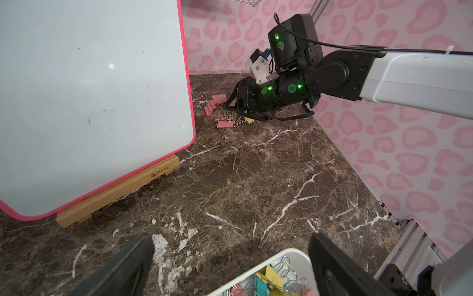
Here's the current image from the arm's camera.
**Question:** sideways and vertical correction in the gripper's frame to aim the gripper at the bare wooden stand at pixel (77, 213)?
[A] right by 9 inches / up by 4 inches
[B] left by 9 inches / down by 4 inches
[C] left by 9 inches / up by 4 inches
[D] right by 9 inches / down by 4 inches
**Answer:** B

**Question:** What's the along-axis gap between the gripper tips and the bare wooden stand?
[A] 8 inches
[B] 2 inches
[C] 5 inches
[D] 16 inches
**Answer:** C

